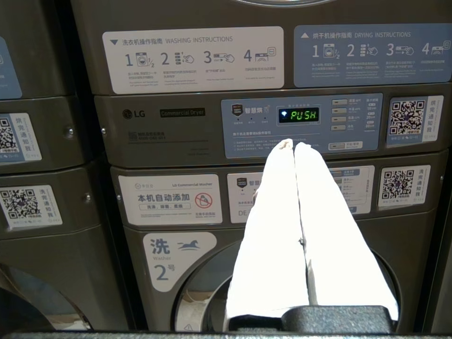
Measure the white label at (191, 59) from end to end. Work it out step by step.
Actual span ≈ 27.8 cm
Edge pixels: (107, 63), (283, 56)
Span in pixels = sqrt((283 - 107)^2 + (63 - 56)^2) = 176 px
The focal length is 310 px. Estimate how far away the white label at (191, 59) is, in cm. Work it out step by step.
Distance = focal length * actual span / span in pixels = 310 * 27.8 / 176 = 49.0 cm
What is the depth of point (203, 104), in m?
0.517
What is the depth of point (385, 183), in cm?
61.0
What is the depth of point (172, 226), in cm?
60.9
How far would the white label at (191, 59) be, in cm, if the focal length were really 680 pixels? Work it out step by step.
Distance = focal length * actual span / span in pixels = 680 * 27.8 / 176 = 107.4 cm
